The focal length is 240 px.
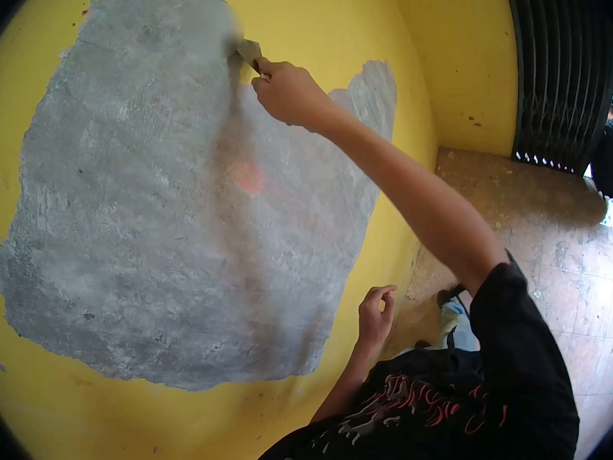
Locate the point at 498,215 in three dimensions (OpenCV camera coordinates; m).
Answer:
(1.362, -0.096, 1.261)

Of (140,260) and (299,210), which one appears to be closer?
(140,260)

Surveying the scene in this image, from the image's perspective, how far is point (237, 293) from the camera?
36.5 centimetres

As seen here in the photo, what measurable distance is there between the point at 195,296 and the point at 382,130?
73.6 centimetres

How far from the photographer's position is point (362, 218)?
0.676 meters

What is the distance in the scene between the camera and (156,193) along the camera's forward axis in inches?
9.39

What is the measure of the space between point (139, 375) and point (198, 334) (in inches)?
4.90

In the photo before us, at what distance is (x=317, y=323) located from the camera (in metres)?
0.586

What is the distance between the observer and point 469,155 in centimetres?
146.9

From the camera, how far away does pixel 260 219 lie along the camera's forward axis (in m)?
0.380

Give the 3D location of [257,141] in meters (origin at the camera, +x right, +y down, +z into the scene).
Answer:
(-0.077, -0.139, 0.348)

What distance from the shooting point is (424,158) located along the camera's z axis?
169.7 centimetres

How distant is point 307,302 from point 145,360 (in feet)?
1.219

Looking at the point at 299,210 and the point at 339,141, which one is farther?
the point at 299,210

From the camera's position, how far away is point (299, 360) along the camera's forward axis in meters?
0.553

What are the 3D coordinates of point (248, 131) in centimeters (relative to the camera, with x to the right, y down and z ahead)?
(-8.8, -14.9, 32.8)

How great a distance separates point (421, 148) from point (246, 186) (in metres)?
1.780

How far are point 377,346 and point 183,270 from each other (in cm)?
37.6

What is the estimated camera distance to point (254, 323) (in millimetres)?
407

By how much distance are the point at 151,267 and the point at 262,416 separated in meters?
0.497
